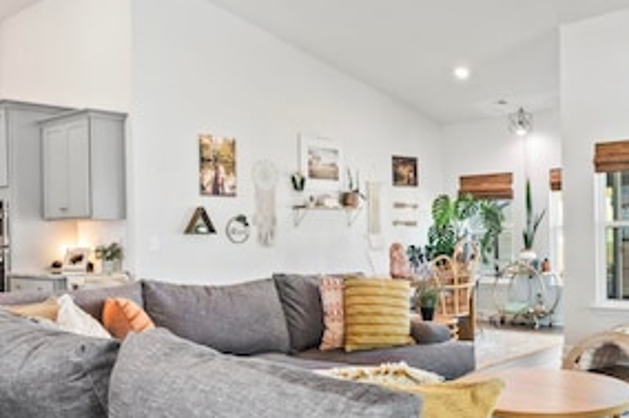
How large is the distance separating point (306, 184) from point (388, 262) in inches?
62.4

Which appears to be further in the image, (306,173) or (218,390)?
(306,173)

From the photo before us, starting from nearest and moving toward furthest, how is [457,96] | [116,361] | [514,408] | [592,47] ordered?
1. [116,361]
2. [514,408]
3. [592,47]
4. [457,96]

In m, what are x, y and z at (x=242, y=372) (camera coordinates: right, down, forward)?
(-0.13, 0.32, 1.43)

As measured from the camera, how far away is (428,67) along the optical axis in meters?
7.61

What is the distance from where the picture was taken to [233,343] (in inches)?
165

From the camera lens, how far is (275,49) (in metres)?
7.57

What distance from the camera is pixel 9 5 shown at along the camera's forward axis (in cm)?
777

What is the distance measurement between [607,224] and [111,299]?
165 inches

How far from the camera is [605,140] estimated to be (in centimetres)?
588

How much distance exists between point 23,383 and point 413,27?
18.1ft

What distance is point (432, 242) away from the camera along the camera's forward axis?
8872 millimetres

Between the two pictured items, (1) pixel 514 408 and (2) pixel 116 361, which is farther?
(1) pixel 514 408

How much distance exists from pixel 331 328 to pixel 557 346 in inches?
112

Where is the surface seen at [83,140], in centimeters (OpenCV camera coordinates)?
(-188, -57, 648)

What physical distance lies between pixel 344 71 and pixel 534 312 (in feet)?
11.7

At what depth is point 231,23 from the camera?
720 centimetres

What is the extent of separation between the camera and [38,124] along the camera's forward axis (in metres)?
7.04

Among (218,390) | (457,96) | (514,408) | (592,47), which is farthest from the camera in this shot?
(457,96)

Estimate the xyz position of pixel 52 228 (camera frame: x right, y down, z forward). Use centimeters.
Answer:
(-236, 20, 715)

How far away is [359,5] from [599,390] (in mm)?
4405

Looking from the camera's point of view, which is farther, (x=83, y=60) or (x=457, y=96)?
(x=457, y=96)

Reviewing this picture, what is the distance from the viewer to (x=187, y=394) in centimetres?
148
